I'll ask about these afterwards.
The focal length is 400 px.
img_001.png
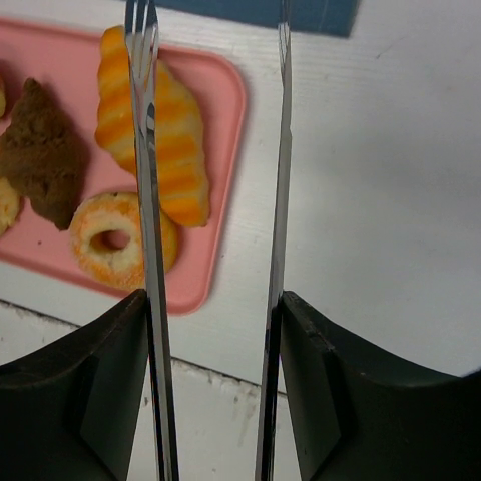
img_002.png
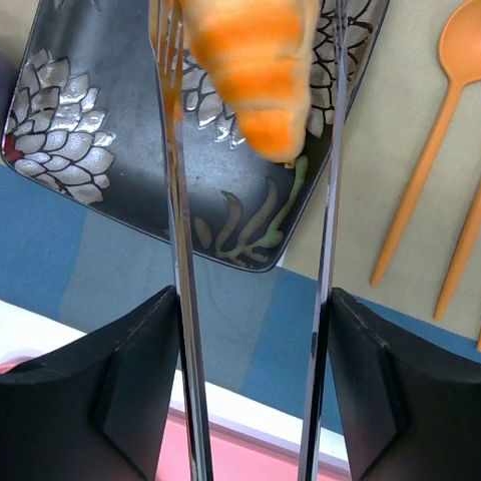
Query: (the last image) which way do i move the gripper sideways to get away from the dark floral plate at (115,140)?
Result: Right.
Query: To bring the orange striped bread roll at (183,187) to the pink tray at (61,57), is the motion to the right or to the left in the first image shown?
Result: Left.
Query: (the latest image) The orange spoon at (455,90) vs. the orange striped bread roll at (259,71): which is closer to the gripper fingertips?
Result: The orange striped bread roll.
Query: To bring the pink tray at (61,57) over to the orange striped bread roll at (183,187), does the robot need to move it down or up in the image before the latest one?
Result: Down.
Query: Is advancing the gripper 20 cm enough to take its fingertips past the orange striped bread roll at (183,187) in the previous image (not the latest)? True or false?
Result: True.
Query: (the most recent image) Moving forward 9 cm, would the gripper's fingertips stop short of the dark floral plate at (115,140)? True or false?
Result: True.
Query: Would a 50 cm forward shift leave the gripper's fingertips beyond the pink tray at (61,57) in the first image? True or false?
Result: True.
